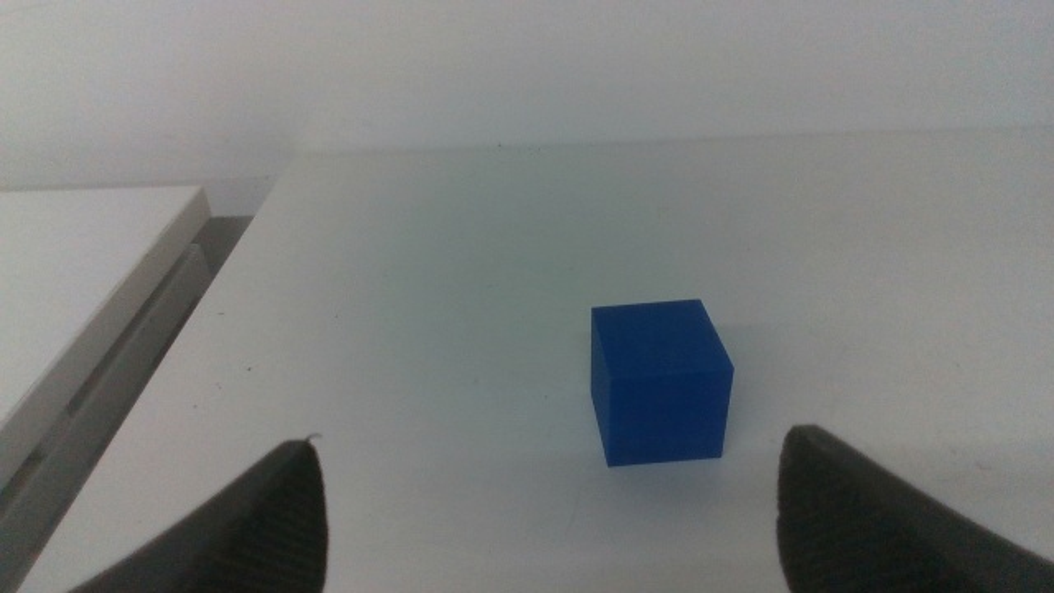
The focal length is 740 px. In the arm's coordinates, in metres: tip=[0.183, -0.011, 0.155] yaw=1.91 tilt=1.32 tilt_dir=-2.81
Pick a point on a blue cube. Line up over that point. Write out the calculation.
Blue cube: at (659, 379)
Where the gripper would land: below the image
Gap right in the image ~ 0.050 m
Gap up in the image ~ 0.138 m
Image right, in the arm's axes = (cos(yaw), sin(yaw)) = (cos(1.91), sin(1.91)) = (-0.333, 0.943)
Image up, in the arm's axes = (-sin(yaw), cos(yaw)) = (-0.943, -0.333)
Move = gap right * image right + gap up * image up = 0.050 * (-0.333, 0.943) + 0.138 * (-0.943, -0.333) = (-0.147, 0.001) m
Target = tip + move = (0.183, -0.011) + (-0.147, 0.001) = (0.036, -0.010) m
Length of the move = sqrt((-0.147)**2 + 0.001**2) = 0.147 m
Lined up already (within 0.02 m)? 0.147 >= 0.02, so no
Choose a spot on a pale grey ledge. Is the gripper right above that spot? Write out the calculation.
Pale grey ledge: at (89, 297)
Where the gripper would land: below the image
Gap right in the image ~ -0.258 m
Gap up in the image ~ 0.286 m
Image right, in the arm's axes = (cos(yaw), sin(yaw)) = (cos(1.91), sin(1.91)) = (-0.333, 0.943)
Image up, in the arm's axes = (-sin(yaw), cos(yaw)) = (-0.943, -0.333)
Move = gap right * image right + gap up * image up = -0.258 * (-0.333, 0.943) + 0.286 * (-0.943, -0.333) = (-0.184, -0.339) m
Target = tip + move = (0.183, -0.011) + (-0.184, -0.339) = (-0.001, -0.350) m
Length of the move = sqrt((-0.184)**2 + (-0.339)**2) = 0.386 m
Lined up (within 0.02 m)? 0.386 >= 0.02, so no
